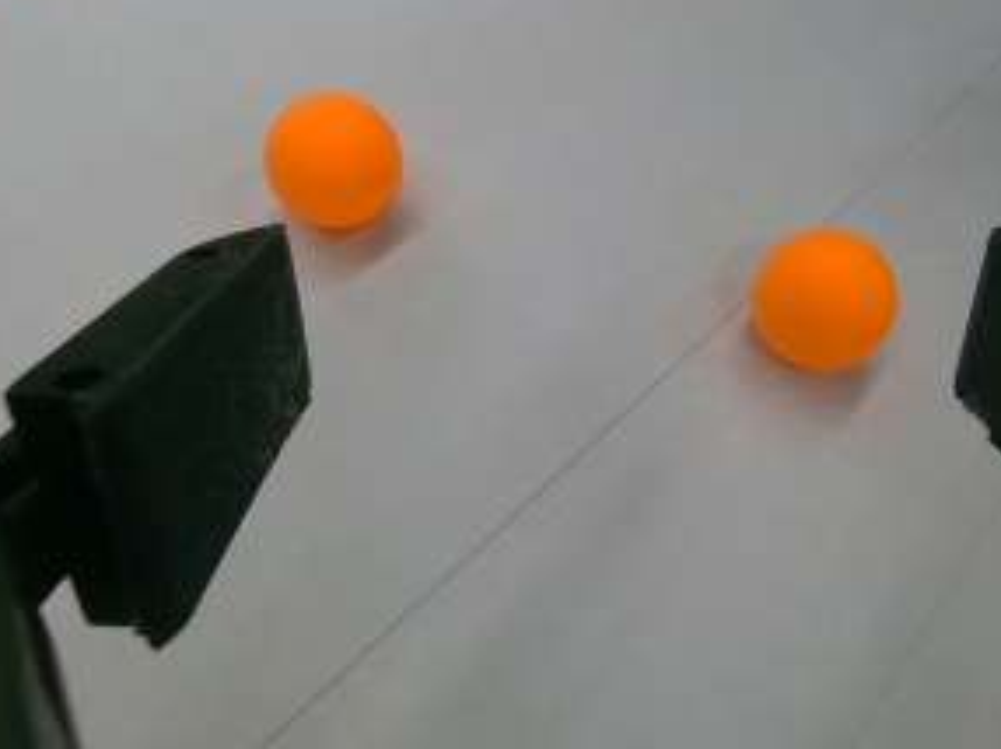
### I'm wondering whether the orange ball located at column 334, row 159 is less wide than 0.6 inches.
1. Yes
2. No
2

